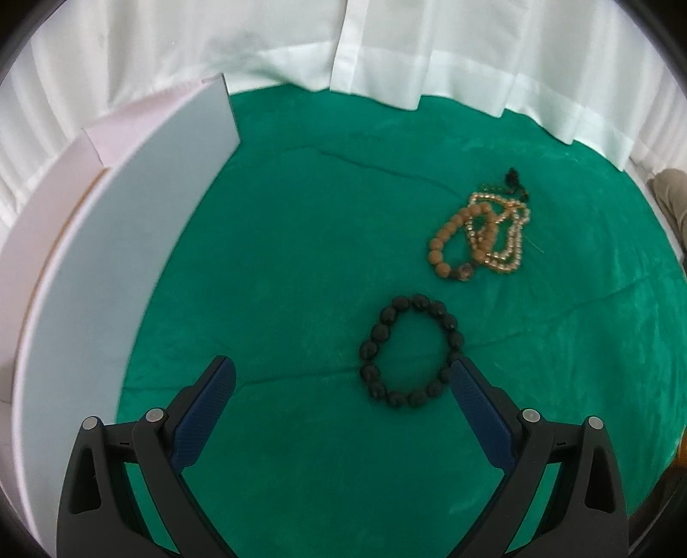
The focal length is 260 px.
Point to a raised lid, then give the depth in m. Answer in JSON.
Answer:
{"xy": [129, 223], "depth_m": 0.150}

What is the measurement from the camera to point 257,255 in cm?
20.4

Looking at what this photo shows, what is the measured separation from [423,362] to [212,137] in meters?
0.289

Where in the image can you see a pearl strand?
(503,241)

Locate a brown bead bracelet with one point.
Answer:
(451, 241)

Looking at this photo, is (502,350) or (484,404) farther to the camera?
(502,350)

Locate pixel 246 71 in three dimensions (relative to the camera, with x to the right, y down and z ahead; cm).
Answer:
(-15.9, -35.8, 31.9)

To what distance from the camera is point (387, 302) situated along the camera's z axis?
184 millimetres

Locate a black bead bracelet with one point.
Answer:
(410, 350)

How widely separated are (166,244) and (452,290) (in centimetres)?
24.5

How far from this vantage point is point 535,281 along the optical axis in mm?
189

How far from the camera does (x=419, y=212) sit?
22.3cm

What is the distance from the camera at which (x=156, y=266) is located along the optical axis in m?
0.192

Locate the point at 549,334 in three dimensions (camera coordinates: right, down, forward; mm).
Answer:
(172, 41, 166)

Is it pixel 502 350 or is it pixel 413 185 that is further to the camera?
pixel 413 185

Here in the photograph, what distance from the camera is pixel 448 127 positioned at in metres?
0.299

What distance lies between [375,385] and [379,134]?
0.917ft

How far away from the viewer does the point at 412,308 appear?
7.10 inches

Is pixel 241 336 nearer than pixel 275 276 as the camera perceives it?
Yes

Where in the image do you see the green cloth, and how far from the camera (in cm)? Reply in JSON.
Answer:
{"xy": [301, 241], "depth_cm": 21.0}

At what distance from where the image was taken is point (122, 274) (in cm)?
15.2

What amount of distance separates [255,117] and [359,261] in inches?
11.36
